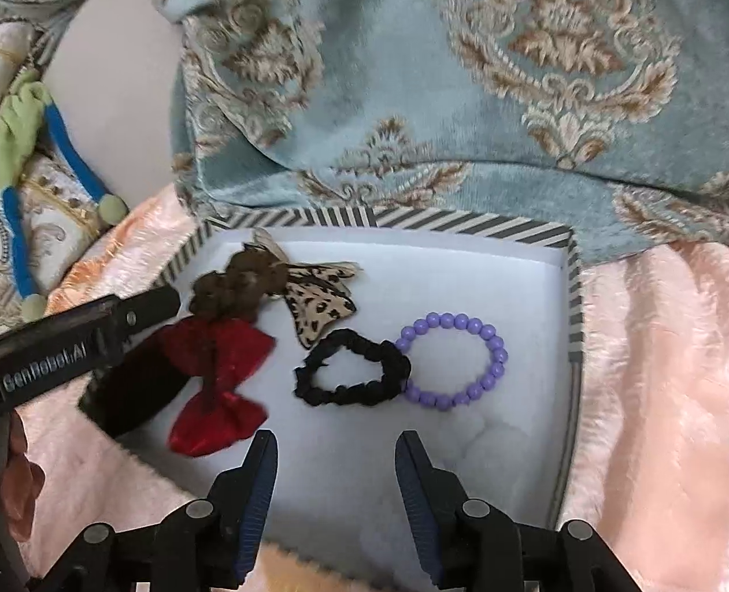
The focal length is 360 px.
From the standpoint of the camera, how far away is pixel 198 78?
326mm

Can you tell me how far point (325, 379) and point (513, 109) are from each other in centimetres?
26.7

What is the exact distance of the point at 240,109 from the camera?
0.34 metres

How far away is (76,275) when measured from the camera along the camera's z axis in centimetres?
42.2

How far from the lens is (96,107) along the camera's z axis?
471 mm

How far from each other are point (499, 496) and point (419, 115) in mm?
304

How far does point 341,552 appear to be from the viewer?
0.14 metres

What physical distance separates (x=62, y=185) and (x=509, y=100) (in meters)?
0.84

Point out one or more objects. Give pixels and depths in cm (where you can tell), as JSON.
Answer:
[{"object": "purple bracelet", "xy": [455, 363]}, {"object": "pink blanket", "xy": [674, 404]}, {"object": "black scrunchie", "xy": [351, 369], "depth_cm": 21.4}]

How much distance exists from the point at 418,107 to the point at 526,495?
12.24 inches

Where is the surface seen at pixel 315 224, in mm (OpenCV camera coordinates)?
(-40, -60, 294)

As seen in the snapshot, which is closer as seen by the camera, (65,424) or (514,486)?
(514,486)

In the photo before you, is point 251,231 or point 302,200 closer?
point 251,231

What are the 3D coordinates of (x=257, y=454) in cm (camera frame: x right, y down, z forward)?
(-3.1, 4.6, 9.3)

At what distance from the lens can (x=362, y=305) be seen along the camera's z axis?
0.25 m

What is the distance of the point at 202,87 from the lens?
33.2cm

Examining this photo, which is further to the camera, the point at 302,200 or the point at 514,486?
the point at 302,200

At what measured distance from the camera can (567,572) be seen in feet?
0.16
